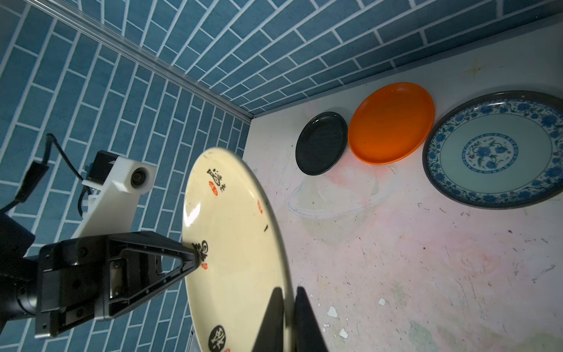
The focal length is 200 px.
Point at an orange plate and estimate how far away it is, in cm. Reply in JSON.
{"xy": [391, 122], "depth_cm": 37.7}
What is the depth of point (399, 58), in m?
0.40
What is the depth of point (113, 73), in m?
0.55
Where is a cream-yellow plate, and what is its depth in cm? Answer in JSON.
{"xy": [231, 228], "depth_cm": 14.4}
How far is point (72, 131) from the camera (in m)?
0.50
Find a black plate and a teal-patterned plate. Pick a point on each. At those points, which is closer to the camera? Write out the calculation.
Black plate: at (323, 137), depth ≈ 48.6 cm
Teal-patterned plate: at (493, 153), depth ≈ 27.0 cm
Comparison: 27.0 < 48.6
Closer to the camera: teal-patterned plate
